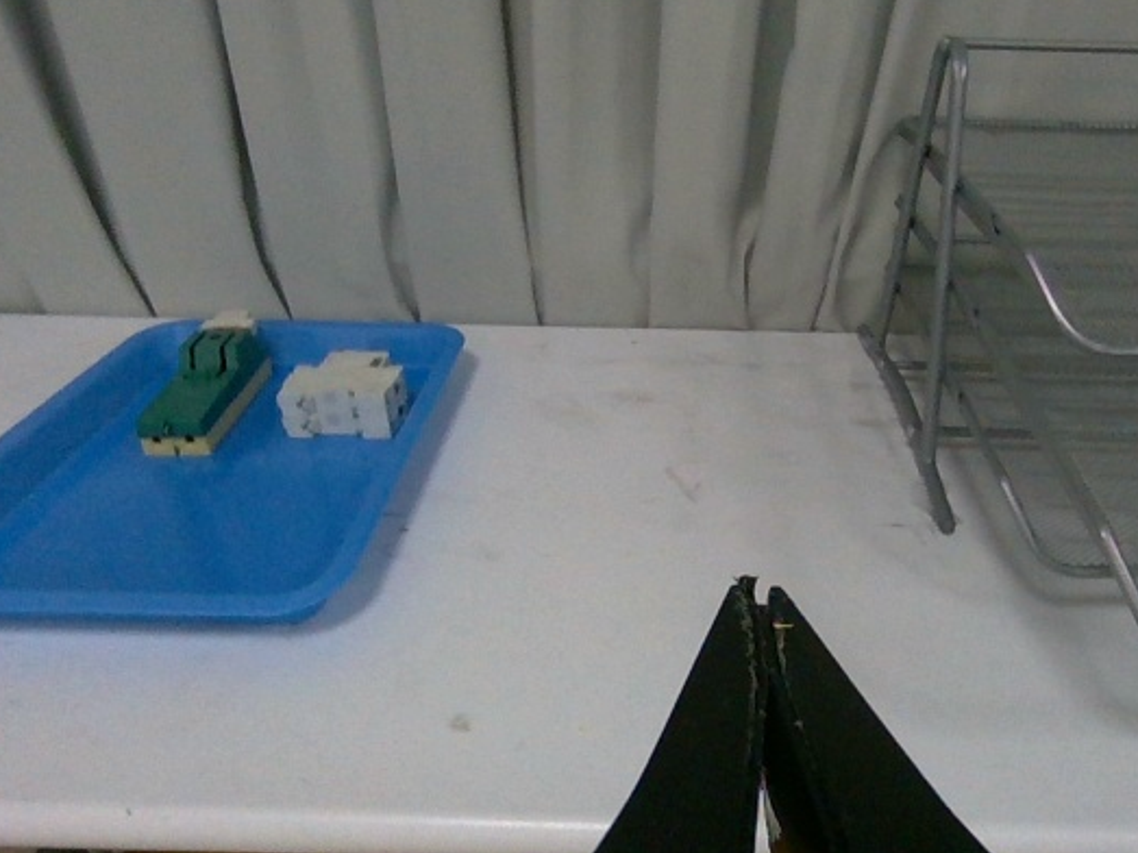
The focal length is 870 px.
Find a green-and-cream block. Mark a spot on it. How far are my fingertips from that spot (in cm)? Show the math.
Where the fingertips would meet: pixel (741, 585), depth: about 10.2 cm
Green-and-cream block: pixel (203, 386), depth: about 60.5 cm
Ahead = object depth - fingertip depth = 60.5 - 10.2 = 50.3 cm
Right of the fingertips: about -33.2 cm
Down from the fingertips: about -3.3 cm
Distance = sqrt(ahead^2 + right^2 + down^2) = sqrt(50.3^2 + (-33.2)^2 + (-3.3)^2) = 60.4 cm
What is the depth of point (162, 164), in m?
0.678
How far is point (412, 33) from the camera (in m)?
0.614
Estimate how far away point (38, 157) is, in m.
0.670
